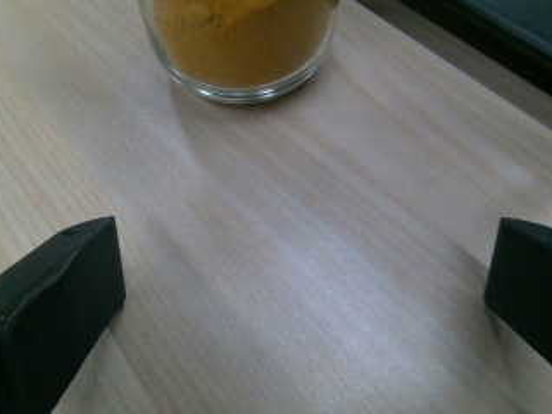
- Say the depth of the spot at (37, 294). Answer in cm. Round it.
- 6 cm
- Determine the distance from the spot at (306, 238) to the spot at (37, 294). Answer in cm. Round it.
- 8 cm
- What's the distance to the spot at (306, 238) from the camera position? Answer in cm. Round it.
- 13 cm
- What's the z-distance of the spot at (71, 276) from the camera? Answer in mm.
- 70 mm
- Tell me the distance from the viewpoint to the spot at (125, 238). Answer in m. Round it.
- 0.13 m
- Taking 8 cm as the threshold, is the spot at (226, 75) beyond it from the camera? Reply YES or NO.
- YES
